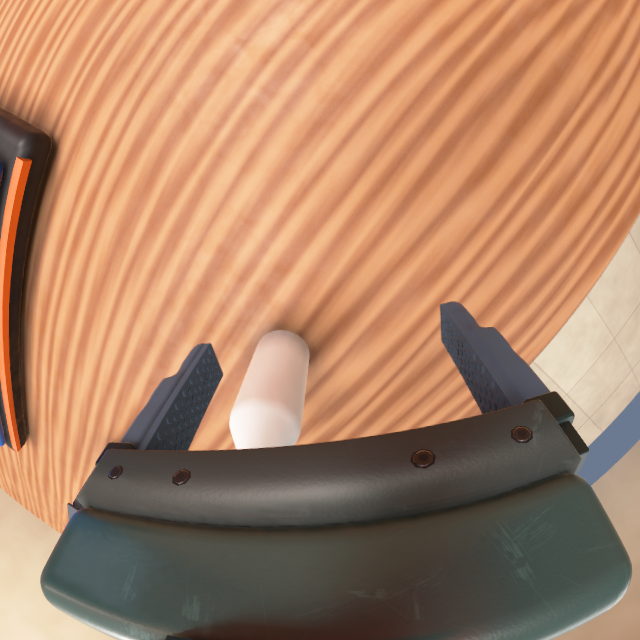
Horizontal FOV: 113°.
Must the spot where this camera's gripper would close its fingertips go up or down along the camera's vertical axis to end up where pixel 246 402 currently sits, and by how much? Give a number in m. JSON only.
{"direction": "down", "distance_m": 0.058}

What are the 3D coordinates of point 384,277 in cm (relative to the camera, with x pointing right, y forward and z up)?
(7.0, 34.3, 4.6)

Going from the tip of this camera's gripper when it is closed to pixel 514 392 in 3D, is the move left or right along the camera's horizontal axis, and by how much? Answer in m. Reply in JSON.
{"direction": "right", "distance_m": 0.054}

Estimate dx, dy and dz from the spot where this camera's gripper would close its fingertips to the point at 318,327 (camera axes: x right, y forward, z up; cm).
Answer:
(-0.4, 21.9, 0.2)

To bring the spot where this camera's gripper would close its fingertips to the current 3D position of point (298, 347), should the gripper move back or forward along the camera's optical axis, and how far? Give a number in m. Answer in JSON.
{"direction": "forward", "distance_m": 0.199}

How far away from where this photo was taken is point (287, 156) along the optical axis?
0.959 ft

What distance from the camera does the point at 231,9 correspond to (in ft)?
0.714

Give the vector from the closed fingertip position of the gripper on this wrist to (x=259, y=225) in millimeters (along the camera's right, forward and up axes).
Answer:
(-65, 171, 109)

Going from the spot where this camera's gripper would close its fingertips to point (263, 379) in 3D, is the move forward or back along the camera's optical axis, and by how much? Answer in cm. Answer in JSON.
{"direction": "forward", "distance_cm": 13.0}

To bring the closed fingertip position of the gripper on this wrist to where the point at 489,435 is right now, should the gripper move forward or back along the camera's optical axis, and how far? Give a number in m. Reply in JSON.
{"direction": "back", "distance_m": 0.098}

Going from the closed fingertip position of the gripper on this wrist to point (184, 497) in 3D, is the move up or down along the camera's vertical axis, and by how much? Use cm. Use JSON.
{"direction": "down", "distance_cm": 2.6}

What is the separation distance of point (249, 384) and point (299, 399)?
0.047 metres

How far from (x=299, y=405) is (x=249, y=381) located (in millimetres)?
51

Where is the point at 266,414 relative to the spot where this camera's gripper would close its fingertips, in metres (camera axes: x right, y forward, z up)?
(-0.045, 0.095, -0.065)

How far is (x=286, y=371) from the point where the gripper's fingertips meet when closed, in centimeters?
15.7

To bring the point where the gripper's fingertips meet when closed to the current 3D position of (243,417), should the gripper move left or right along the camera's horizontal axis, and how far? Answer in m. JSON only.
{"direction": "left", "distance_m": 0.064}

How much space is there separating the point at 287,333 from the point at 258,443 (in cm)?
15.4

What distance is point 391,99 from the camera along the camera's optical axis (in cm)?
26.2

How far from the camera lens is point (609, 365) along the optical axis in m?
1.268

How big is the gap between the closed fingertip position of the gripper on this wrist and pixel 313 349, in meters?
0.234
